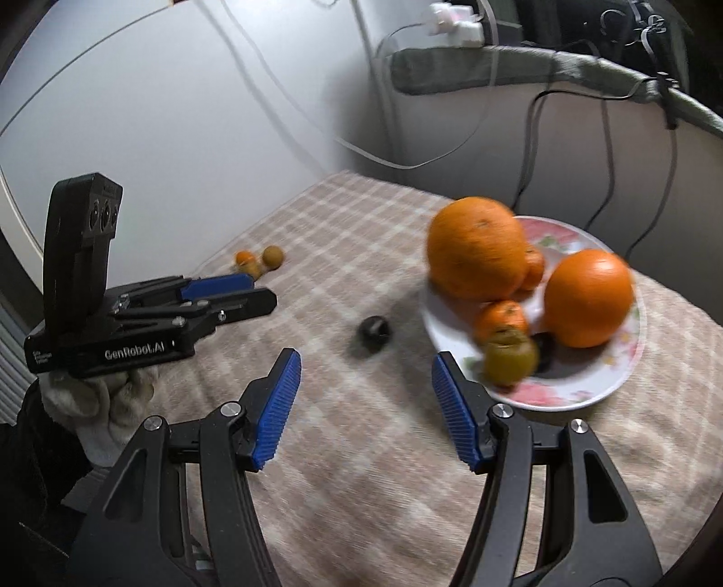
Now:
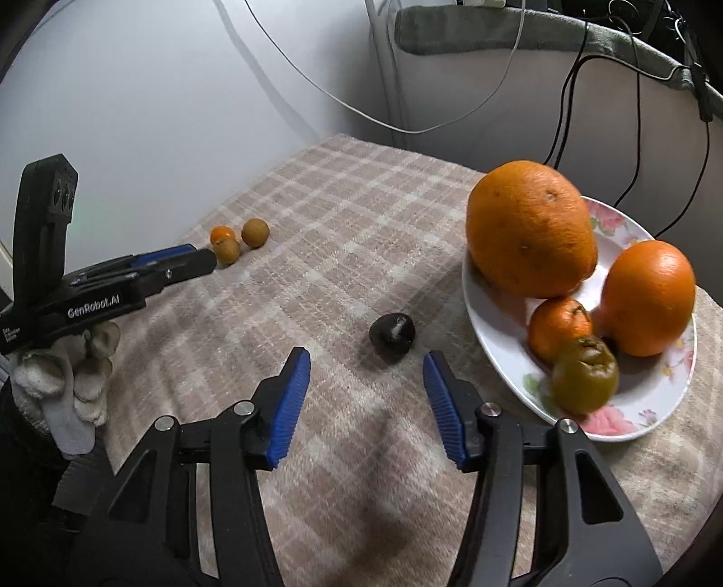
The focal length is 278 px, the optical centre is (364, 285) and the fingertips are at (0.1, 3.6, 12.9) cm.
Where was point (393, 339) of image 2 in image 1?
[371, 334]
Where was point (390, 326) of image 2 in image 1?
[370, 325]
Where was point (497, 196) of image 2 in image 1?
[441, 227]
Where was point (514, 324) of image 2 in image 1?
[463, 322]
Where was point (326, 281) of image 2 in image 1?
[327, 294]
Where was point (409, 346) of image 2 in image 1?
[385, 340]
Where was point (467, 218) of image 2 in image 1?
[425, 244]
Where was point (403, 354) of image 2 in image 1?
[381, 346]
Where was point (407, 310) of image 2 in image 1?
[387, 315]
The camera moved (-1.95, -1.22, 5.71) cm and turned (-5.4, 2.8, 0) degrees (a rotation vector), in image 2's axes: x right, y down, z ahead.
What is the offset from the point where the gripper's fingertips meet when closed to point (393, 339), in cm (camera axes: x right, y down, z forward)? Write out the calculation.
Match in image 1: (371, 334)
Lens distortion: small
Without the rotation = (371, 334) rotated by (5.4, -2.8, 0) degrees = (357, 307)
Disparity in x = 357 - 393 = -36 px
Pixels from centre = 357 - 364 = -7 px
Depth = (focal length × move right - pixels from centre × move ahead) / disparity = (278 × (-1.95) - (-7) × 5.71) / (-36) = (-542.1 - (-39.97)) / (-36) = -502.13 / (-36) = 13.9 cm
Right of the camera = (x - centre x) × depth / focal length = (393 - 364) × 13.9 / 278 = 1.5 cm
Down from the camera = (y - centre y) × depth / focal length = (339 - 285) × 13.9 / 278 = 2.7 cm
From the fingertips = (right, down, depth) - fingertips = (1.5, 2.7, 13.9) - (0.1, 3.6, 12.9) = (1.4, -0.9, 1.0) cm
Between the fingers? maybe
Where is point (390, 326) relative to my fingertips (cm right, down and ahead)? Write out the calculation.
Match in image 1: (370, 325)
Lens distortion: small
Without the rotation = (370, 325) rotated by (5.4, -2.8, 0) degrees = (356, 299)
Disparity in x = 356 - 390 = -34 px
Pixels from centre = 356 - 364 = -8 px
Depth = (focal length × move right - pixels from centre × move ahead) / disparity = (278 × (-1.95) - (-8) × 5.71) / (-34) = (-542.1 - (-45.68)) / (-34) = -496.42 / (-34) = 14.6 cm
Right of the camera = (x - centre x) × depth / focal length = (390 - 364) × 14.6 / 278 = 1.4 cm
Down from the camera = (y - centre y) × depth / focal length = (326 - 285) × 14.6 / 278 = 2.2 cm
From the fingertips = (right, down, depth) - fingertips = (1.4, 2.2, 14.6) - (0.1, 3.6, 12.9) = (1.3, -1.4, 1.7) cm
Between the fingers? no
